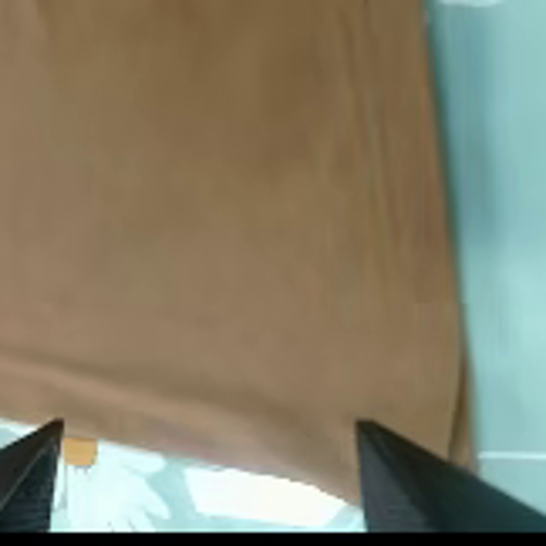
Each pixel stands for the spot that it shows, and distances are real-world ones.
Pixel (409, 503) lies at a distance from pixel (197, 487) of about 18 centimetres.
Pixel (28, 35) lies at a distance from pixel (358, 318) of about 16 centimetres.
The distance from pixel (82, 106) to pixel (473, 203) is 15 centimetres.
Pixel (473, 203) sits 21 centimetres from the camera.
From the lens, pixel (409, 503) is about 16 centimetres away.
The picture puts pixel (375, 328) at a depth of 24 centimetres.
